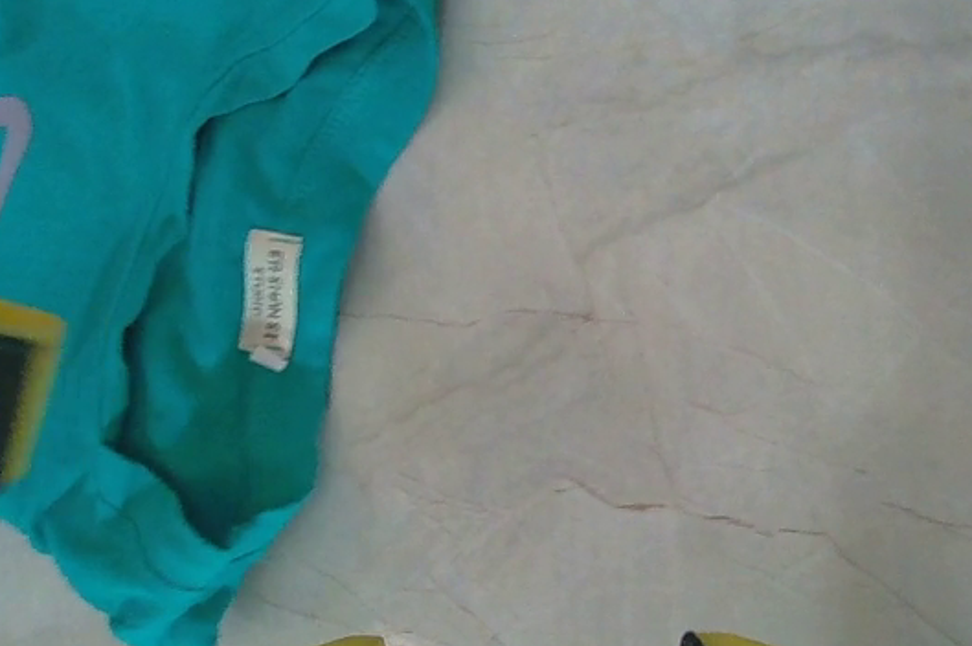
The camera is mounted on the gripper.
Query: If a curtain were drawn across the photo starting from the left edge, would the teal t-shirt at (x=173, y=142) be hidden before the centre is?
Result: yes
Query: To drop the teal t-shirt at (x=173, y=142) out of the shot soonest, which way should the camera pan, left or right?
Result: right
